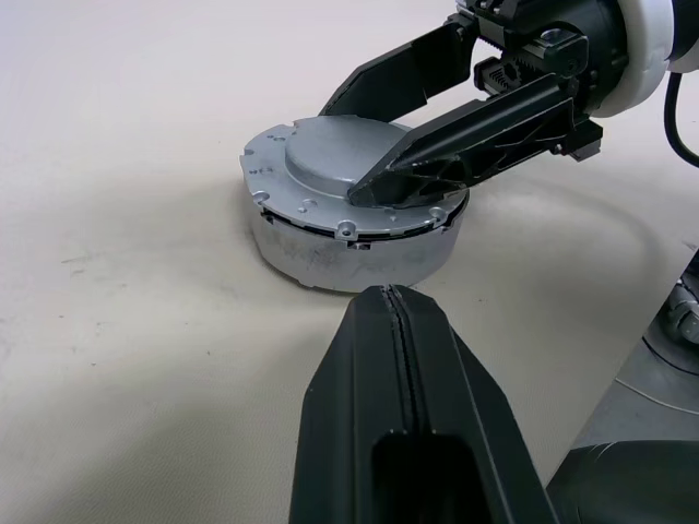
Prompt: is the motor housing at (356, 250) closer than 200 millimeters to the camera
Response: Yes

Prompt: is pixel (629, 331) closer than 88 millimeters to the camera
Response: No

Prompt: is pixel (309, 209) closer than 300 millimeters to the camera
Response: Yes

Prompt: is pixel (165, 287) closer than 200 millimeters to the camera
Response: Yes

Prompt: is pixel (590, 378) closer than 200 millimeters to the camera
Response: Yes

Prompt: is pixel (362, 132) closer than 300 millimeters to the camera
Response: Yes

